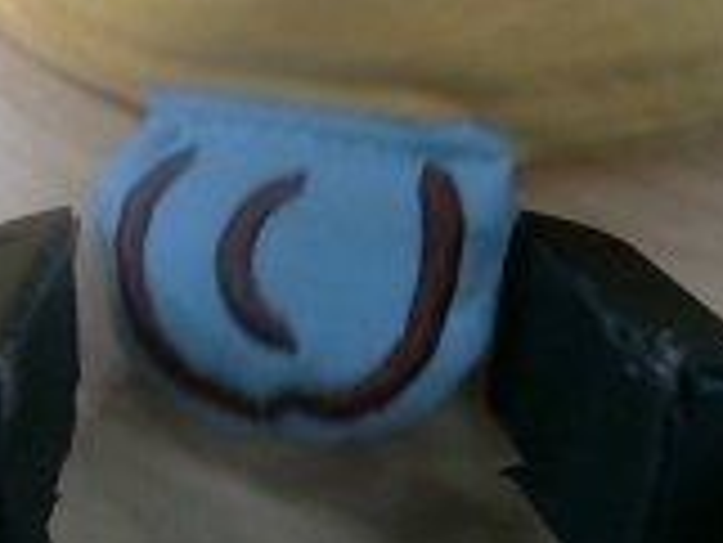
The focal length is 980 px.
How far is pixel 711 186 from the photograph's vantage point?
0.433ft

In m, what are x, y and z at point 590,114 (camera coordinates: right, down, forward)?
(0.022, -0.016, 0.101)

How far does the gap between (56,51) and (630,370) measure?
82mm

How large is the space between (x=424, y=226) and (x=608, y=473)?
1.07 inches

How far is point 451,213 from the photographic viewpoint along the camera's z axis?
0.094 meters

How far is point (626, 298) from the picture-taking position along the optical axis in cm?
8.3

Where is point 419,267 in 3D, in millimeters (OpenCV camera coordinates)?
(5, 0, 94)

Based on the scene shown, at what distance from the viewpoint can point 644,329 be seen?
78 mm

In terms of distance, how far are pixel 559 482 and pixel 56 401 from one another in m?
0.043

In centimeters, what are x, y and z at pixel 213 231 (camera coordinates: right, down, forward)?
(-1.6, -0.4, 10.6)

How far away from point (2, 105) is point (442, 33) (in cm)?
6.0

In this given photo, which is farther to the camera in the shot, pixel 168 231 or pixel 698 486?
pixel 168 231

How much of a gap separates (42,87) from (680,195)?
0.083 metres

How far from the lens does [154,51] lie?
0.112 metres

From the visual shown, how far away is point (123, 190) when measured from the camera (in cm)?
10.0

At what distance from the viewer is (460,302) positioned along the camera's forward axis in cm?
9.3

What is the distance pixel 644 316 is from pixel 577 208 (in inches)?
1.99

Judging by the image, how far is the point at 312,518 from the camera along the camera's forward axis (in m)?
0.108

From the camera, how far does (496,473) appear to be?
112 mm

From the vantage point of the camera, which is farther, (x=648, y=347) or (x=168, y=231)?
(x=168, y=231)

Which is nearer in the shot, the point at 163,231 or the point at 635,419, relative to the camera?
the point at 635,419
